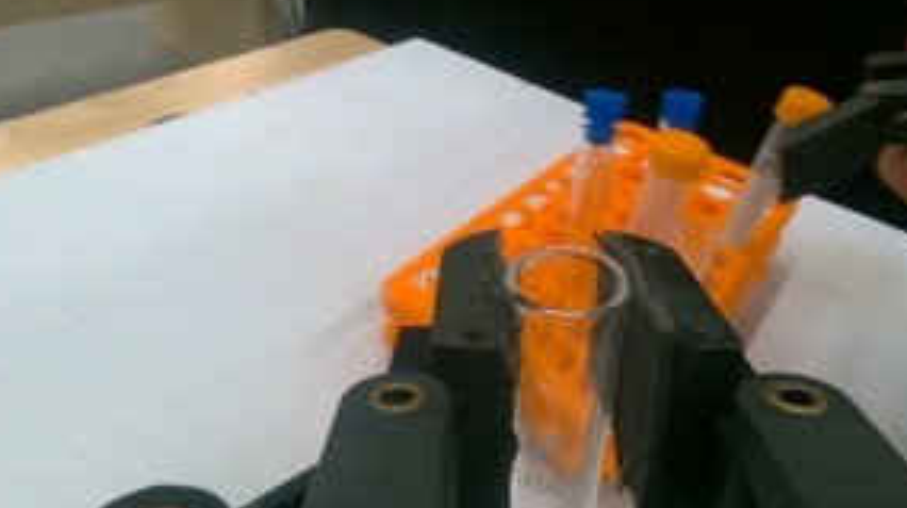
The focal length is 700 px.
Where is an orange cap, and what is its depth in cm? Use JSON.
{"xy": [678, 154], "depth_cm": 24.8}
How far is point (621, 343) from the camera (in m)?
0.090
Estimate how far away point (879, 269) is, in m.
0.439
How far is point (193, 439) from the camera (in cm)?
28.0
